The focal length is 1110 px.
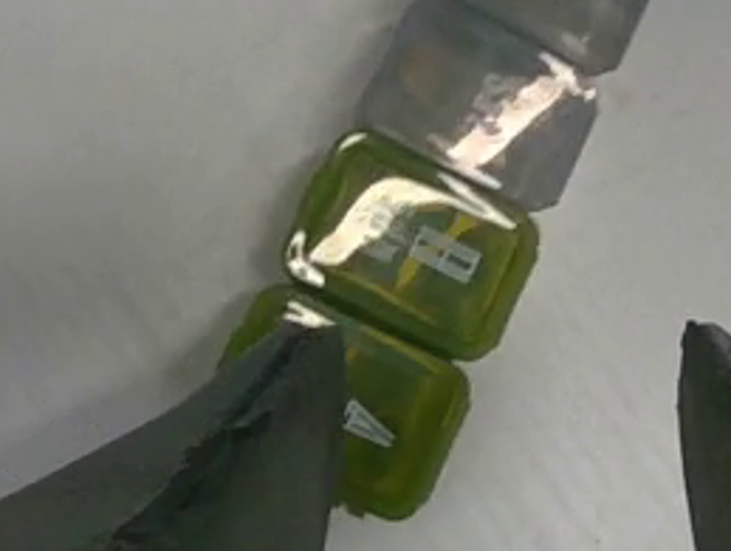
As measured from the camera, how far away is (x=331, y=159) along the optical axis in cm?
18.9

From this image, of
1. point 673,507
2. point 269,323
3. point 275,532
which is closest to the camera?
point 275,532

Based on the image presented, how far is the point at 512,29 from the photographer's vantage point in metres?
0.196

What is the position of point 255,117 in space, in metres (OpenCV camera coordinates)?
(-0.020, -0.030, 0.210)

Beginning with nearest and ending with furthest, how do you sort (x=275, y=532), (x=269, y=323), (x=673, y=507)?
(x=275, y=532)
(x=269, y=323)
(x=673, y=507)

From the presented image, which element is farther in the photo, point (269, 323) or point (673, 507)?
point (673, 507)

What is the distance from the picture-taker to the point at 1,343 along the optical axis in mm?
201

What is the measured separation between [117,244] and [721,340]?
116mm

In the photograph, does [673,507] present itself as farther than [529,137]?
Yes

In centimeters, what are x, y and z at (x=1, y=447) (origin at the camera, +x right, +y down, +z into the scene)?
(-6.2, 2.9, 20.0)

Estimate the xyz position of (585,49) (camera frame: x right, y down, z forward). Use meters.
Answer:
(0.041, -0.042, 0.199)

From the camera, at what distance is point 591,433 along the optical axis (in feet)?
0.719

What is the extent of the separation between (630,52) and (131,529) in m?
0.171

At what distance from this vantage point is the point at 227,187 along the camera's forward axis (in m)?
0.208

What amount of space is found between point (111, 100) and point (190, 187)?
0.021 m

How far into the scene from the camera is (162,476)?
94 millimetres

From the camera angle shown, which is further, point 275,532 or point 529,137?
point 529,137

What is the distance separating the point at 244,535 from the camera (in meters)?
0.101

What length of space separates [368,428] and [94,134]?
0.238 feet

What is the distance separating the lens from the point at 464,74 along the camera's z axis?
19.4cm

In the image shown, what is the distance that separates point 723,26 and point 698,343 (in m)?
0.118

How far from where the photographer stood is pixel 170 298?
0.676 ft

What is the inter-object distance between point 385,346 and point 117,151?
6.1 centimetres
